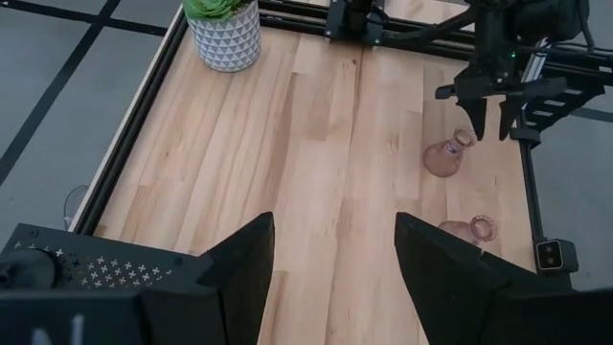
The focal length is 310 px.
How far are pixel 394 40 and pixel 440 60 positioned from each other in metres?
0.113

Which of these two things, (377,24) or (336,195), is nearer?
(336,195)

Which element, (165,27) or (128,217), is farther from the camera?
(165,27)

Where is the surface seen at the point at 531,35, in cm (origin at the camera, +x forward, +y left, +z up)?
(42.6, -30.9, 19.4)

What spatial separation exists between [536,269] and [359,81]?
46.6 centimetres

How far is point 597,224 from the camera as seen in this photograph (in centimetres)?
145.4

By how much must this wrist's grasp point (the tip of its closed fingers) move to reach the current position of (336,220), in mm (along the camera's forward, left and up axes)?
(414, -37, -58)

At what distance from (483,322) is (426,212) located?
1.673ft

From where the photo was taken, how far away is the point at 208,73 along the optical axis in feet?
2.077

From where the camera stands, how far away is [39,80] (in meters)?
1.602

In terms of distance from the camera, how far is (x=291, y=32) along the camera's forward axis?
696 mm

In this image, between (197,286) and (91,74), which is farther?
(91,74)

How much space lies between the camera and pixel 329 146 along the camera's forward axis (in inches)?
22.91

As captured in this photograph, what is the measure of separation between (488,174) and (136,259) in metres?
0.587

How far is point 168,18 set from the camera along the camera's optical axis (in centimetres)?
185.2

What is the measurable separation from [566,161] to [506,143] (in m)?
1.361

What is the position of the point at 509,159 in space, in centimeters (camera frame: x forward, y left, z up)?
(59.6, -38.8, 3.1)

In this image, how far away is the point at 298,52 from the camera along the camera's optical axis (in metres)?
0.672

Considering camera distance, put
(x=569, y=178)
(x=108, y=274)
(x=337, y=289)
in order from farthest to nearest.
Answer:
1. (x=569, y=178)
2. (x=337, y=289)
3. (x=108, y=274)

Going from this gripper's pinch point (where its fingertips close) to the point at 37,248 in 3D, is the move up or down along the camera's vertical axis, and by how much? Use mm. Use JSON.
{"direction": "down", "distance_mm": 64}

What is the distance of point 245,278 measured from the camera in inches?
2.87

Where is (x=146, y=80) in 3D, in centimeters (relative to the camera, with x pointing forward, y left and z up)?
(60.6, 32.0, 18.6)

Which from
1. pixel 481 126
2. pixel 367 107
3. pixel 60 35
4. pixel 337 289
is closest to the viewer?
pixel 337 289

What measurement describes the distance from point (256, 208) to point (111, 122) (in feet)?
4.547

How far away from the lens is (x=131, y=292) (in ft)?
0.118

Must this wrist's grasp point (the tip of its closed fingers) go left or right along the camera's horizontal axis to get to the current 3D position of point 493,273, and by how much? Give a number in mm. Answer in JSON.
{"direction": "right", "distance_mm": 28}

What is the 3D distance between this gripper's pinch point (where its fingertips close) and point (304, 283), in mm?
399
